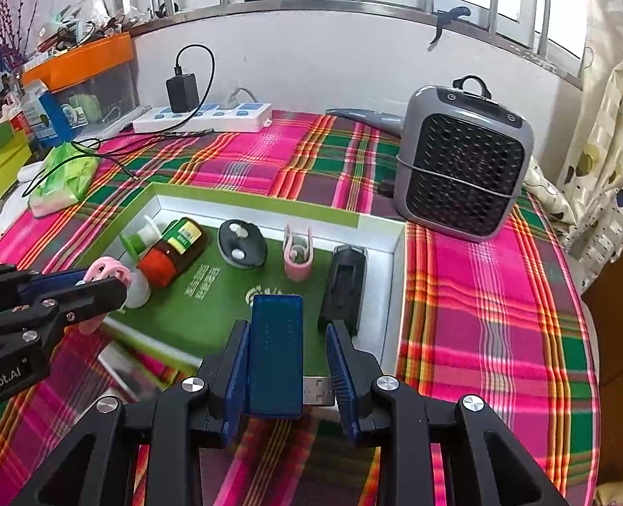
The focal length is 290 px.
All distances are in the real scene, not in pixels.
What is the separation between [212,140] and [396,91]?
14.98 inches

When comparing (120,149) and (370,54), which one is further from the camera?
(370,54)

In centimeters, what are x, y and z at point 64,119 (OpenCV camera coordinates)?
(-55.5, -31.4, 42.5)

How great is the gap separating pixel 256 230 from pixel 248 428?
0.15m

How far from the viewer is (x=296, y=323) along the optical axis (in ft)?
0.38

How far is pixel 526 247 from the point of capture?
10.20 inches

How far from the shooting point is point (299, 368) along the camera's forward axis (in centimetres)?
10.4

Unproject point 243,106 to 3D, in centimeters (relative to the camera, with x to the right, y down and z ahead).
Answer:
(-10.8, -24.0, 42.1)

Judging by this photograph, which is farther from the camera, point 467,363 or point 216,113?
point 216,113

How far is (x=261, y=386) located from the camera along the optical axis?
100 mm

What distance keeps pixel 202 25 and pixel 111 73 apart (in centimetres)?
23.0

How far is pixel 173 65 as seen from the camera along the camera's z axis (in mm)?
515

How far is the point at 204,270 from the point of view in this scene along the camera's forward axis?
0.720 ft

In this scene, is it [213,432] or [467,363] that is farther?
[467,363]

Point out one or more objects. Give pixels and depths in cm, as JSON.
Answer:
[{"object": "black oval key fob", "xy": [240, 244], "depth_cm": 21.6}, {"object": "grey portable heater", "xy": [462, 167], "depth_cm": 20.6}, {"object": "black rectangular block", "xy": [342, 289], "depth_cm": 19.0}, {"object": "dark blue USB stick", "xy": [276, 355], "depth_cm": 10.7}]

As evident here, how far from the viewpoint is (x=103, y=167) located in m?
0.35

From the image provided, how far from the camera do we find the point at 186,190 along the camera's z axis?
245 millimetres

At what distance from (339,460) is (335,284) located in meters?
0.11
